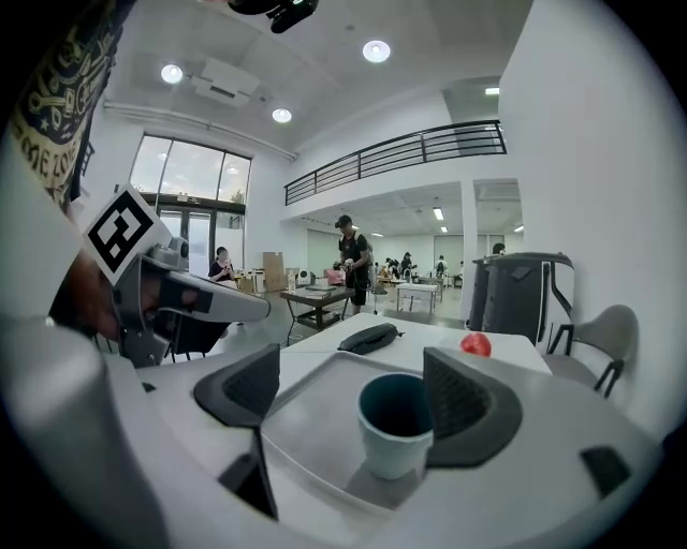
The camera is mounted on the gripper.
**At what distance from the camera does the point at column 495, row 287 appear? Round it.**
The point at column 495, row 287 sits about 1.0 m away.

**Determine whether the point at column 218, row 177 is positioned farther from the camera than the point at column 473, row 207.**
yep

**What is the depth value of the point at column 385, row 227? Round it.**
It's about 5.7 m away.

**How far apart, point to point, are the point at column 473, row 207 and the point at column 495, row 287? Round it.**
Somewhere around 1.8 m.

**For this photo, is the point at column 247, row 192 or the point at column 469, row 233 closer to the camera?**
The point at column 469, row 233 is nearer the lens.

